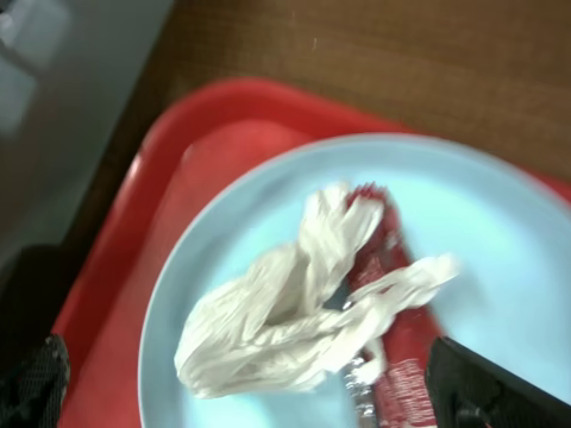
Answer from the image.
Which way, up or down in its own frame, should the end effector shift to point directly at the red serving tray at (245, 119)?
Up.
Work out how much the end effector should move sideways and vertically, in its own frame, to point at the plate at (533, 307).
4.3in to the right, then 0.9in down.
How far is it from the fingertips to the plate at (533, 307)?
Roughly 4.8in.
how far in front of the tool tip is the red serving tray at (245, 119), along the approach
Roughly 4.5in.
